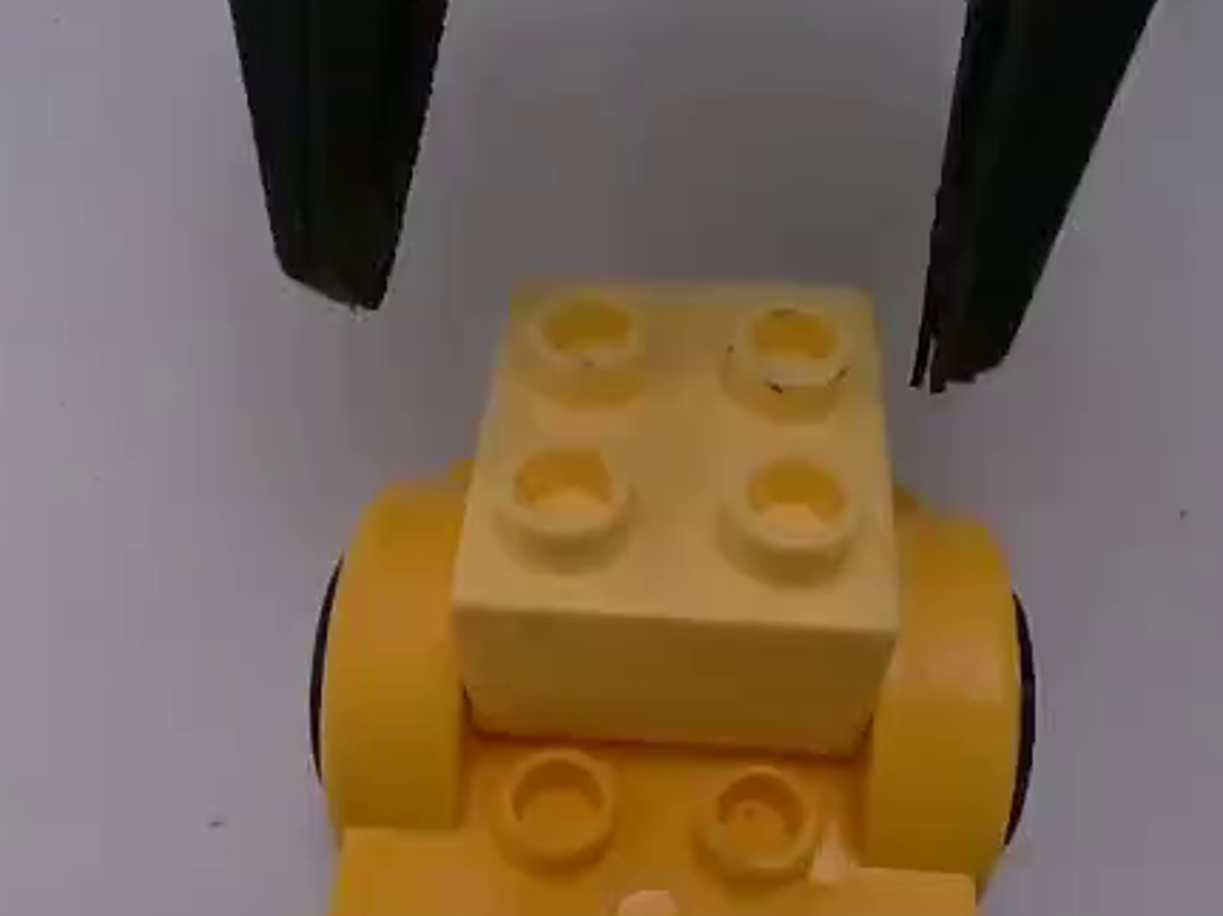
### What's the distance to the yellow block near (678, 553) from the camera position (mm)? Answer in JSON.
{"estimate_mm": 82}

### Quick check: width of the yellow block near (678, 553) (mm)? Answer in JSON.
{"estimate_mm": 32}

